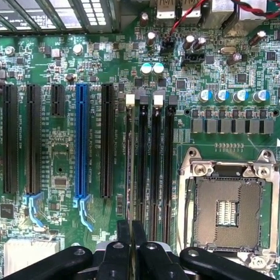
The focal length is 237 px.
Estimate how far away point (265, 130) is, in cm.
17.6
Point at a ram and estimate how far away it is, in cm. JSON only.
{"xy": [130, 166], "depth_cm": 18.9}
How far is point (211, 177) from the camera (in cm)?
18.5
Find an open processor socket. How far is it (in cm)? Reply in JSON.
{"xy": [227, 209], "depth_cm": 18.5}
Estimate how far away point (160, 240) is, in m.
0.190
